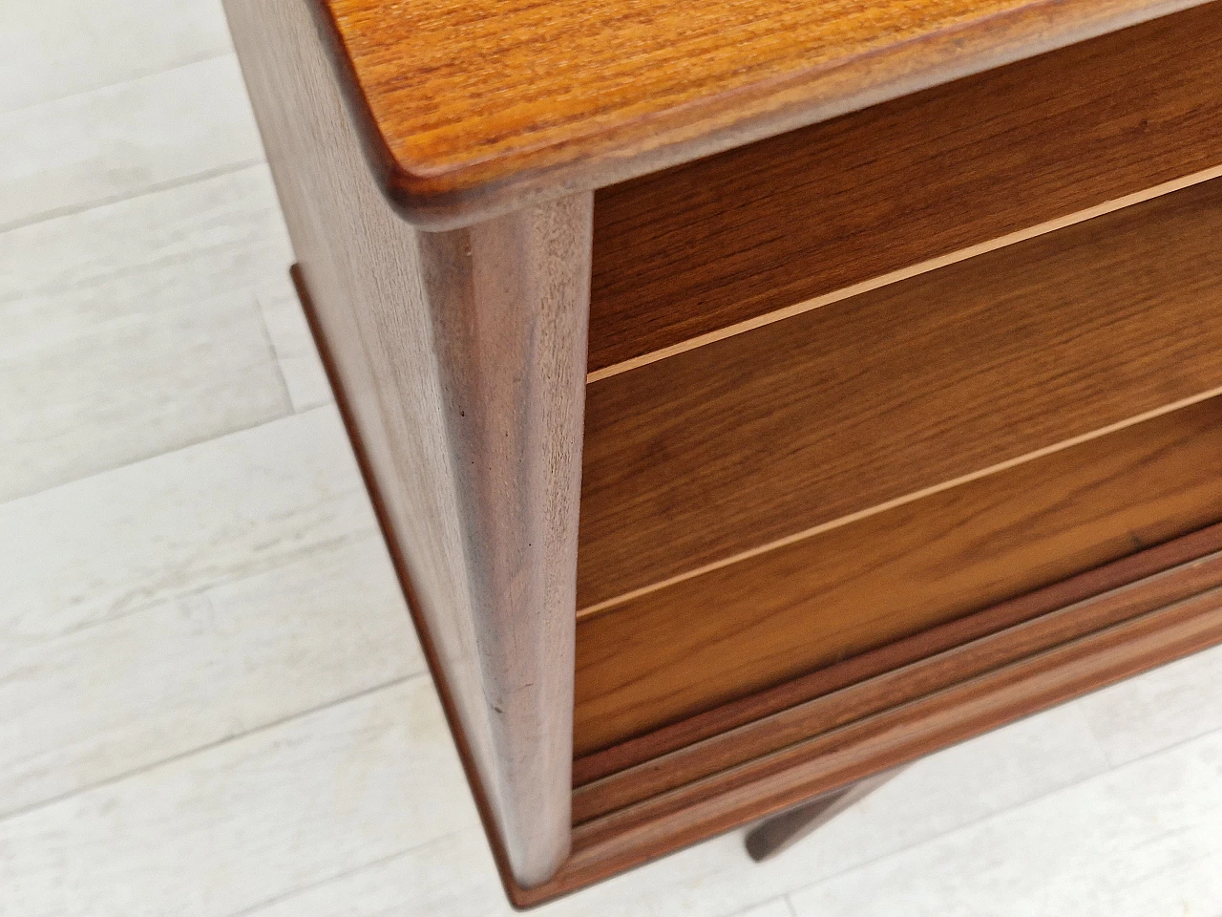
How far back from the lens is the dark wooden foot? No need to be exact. 101 cm.
